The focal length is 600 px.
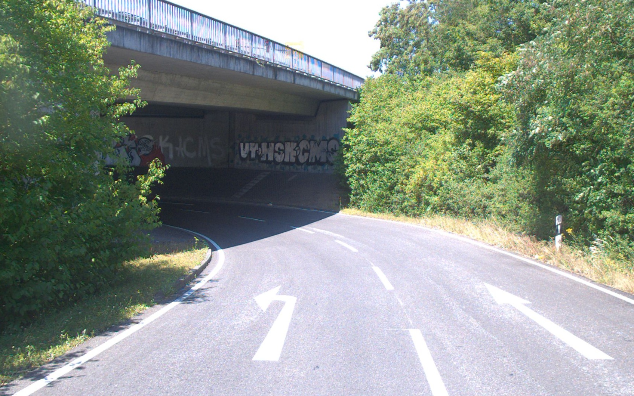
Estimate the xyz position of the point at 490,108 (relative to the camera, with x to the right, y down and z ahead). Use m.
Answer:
(6.74, -3.32, 23.41)

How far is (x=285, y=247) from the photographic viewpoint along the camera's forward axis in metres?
17.7

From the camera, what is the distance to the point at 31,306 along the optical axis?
7.63 metres

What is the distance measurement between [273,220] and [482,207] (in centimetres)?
1059

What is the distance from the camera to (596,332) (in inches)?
271

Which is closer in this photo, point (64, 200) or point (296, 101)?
point (64, 200)

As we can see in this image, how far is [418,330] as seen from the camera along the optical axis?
714cm

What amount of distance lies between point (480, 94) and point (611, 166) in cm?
1238

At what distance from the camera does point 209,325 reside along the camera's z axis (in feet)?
24.7

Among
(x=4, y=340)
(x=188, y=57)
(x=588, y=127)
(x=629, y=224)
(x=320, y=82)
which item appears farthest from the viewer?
(x=320, y=82)

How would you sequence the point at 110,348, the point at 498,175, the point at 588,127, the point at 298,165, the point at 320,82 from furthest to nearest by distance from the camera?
the point at 298,165, the point at 320,82, the point at 498,175, the point at 588,127, the point at 110,348

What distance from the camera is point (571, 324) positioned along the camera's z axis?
289 inches

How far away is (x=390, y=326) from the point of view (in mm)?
7415

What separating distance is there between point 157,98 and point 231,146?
23764 millimetres

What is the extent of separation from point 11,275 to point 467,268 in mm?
8572

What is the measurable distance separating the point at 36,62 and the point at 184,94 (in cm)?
1592

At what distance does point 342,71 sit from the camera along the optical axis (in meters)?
35.4

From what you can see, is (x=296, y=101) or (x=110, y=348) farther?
(x=296, y=101)

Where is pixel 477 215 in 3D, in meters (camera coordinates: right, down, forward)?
(5.78, 0.61, 21.63)

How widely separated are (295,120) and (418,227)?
848 inches

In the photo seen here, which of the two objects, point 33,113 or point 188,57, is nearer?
point 33,113

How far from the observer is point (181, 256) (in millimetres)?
14867

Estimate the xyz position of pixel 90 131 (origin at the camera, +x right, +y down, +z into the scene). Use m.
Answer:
(-3.30, -0.93, 8.85)
